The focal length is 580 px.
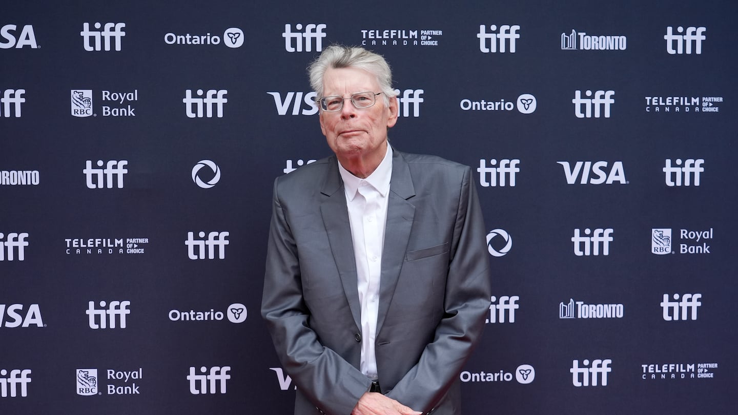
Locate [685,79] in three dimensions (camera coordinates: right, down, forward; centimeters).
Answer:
(140, -56, 256)

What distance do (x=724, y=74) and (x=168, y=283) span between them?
8.56 ft

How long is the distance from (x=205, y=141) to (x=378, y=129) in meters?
1.00

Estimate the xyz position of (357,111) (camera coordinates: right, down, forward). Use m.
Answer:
(-0.03, -0.29, 1.76)

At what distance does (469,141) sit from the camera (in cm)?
253

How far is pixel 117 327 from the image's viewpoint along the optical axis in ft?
8.27

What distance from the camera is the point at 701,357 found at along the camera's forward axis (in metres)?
2.62

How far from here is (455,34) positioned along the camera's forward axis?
250 centimetres

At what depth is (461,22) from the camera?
8.20 feet

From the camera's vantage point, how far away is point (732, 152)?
2.57 metres

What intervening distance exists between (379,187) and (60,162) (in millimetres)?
1493

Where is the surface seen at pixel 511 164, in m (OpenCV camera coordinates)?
(0.62, -0.19, 2.53)

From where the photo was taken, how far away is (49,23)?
8.06ft

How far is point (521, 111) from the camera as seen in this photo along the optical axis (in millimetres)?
2521

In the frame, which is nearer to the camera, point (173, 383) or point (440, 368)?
point (440, 368)

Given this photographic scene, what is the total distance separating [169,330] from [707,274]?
2.39 meters

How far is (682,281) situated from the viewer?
2.59 meters

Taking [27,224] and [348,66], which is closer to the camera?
[348,66]

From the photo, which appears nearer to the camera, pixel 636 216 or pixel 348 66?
pixel 348 66

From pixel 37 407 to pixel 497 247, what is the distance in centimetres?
212

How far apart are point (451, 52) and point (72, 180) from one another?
1715 millimetres
